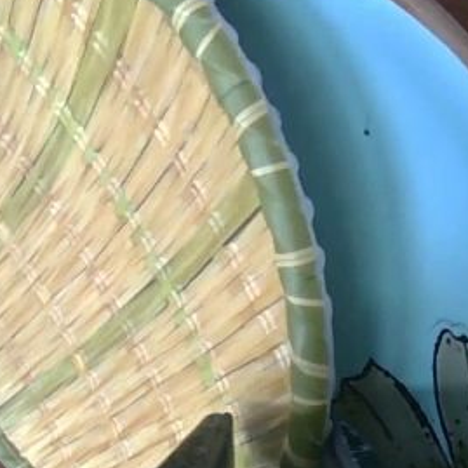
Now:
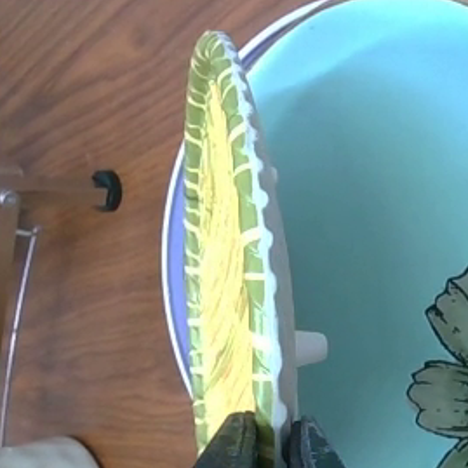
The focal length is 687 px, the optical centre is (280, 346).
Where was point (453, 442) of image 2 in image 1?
out of view
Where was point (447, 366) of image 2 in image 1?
out of view
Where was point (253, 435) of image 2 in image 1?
on the gripper
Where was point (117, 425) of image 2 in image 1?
out of view
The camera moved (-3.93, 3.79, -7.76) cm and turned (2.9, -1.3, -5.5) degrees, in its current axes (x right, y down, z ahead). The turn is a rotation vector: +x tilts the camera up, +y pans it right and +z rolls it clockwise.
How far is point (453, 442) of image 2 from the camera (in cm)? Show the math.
In image 1: out of view, so can't triangulate
Estimated depth ~ 23.0 cm
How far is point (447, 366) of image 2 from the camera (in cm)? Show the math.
In image 1: out of view, so can't triangulate
Estimated depth ~ 22.8 cm
